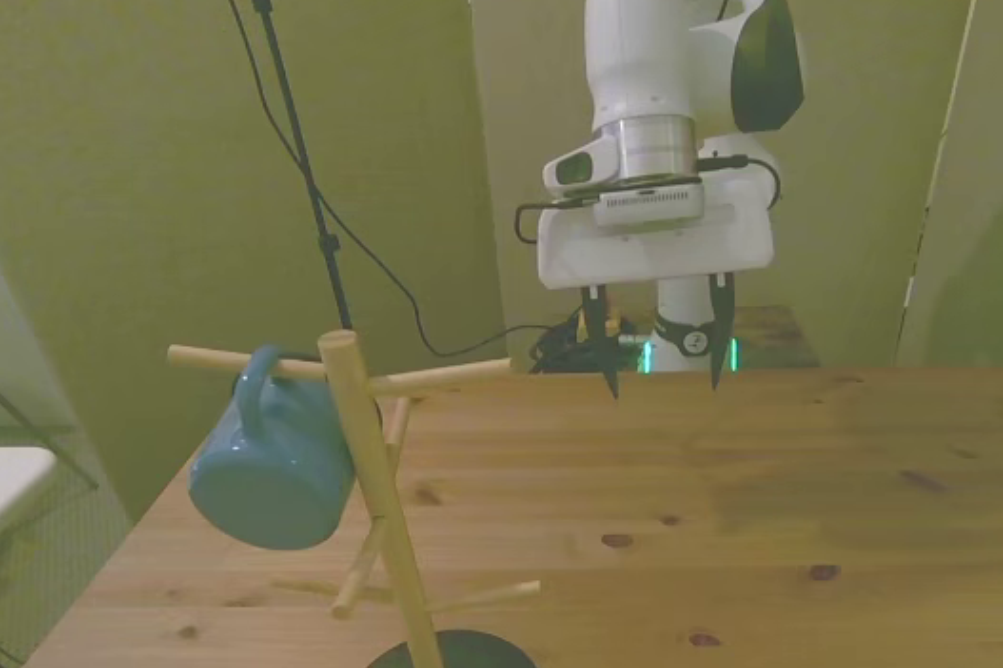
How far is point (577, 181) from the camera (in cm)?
61.3
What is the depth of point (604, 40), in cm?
59.0
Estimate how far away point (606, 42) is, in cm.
58.9
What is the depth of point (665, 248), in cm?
62.7
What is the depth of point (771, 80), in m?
0.631
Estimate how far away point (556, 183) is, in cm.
61.5
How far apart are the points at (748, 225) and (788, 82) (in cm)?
13.5
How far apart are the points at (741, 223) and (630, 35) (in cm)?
16.9
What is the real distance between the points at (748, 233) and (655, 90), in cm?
13.5
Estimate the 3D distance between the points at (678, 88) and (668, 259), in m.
0.134
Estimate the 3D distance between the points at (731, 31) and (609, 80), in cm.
13.0
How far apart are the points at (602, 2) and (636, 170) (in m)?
0.132
